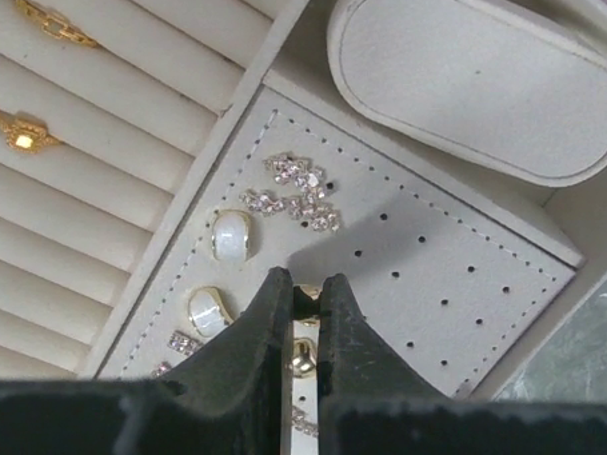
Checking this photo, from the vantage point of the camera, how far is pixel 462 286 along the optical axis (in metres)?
0.154

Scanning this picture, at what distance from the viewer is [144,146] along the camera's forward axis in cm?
14.8

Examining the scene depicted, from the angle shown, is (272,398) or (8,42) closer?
(272,398)

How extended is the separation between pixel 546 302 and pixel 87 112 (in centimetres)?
12.9

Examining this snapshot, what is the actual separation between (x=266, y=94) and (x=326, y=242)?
41 millimetres

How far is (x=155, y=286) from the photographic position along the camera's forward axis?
15.8cm

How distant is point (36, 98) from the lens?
0.142 metres

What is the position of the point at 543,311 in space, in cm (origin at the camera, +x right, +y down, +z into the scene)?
(6.7, 2.3, 15.7)

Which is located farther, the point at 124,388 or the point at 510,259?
the point at 510,259

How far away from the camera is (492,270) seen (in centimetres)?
15.1

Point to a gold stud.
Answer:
[304,356]

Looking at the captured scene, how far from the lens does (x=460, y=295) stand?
0.155 meters

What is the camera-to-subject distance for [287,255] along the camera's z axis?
0.152 metres

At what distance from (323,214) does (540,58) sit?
6.2 centimetres

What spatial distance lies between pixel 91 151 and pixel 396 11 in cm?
8.3

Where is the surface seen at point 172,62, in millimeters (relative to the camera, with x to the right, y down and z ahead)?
(-31, -39, 138)

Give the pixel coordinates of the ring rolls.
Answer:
[82, 36]

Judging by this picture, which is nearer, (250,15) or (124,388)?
(124,388)

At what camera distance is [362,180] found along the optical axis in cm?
14.3
